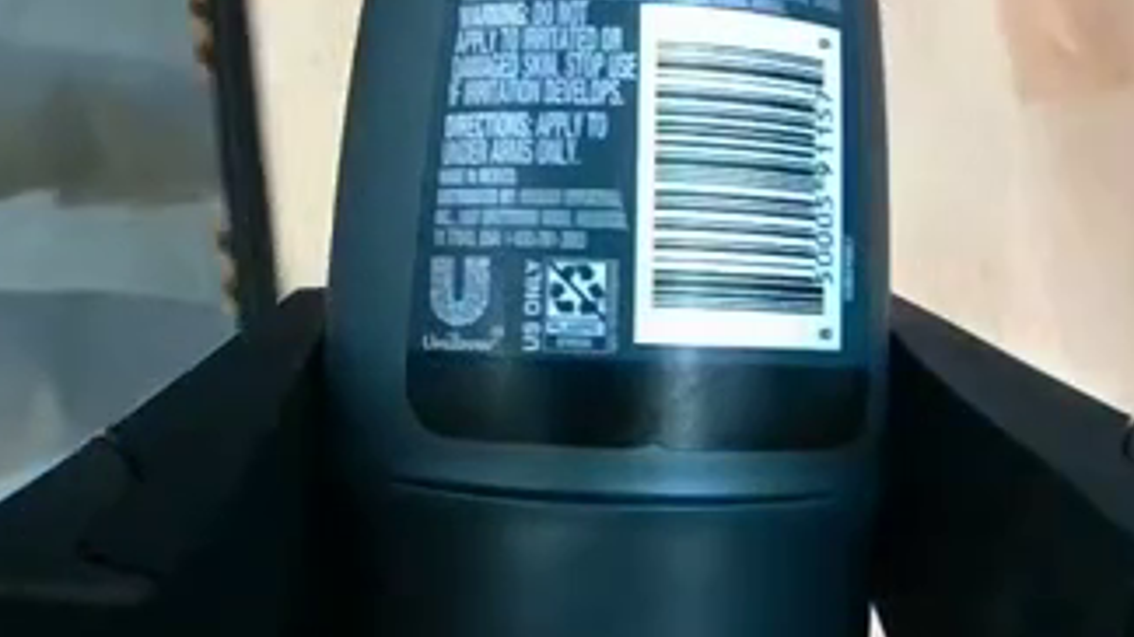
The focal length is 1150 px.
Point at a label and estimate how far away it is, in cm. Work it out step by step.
Location: (635, 215)
Edge pixels: (438, 105), (844, 123)
Size in pixels = sqrt((844 - 438)**2 + (123 - 105)**2) = 406 px
Real size ~ 2.8 cm
Depth = focal length * real size / size in pixels = 1150 * 2.8 / 406 = 7.9 cm
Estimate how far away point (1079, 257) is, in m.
0.26
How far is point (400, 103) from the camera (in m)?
0.08
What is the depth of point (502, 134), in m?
0.08
